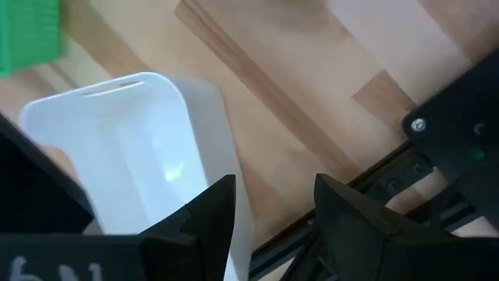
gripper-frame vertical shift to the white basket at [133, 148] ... 5 cm down.
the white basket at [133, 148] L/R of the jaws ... Left.
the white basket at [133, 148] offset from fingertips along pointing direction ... 16 cm.
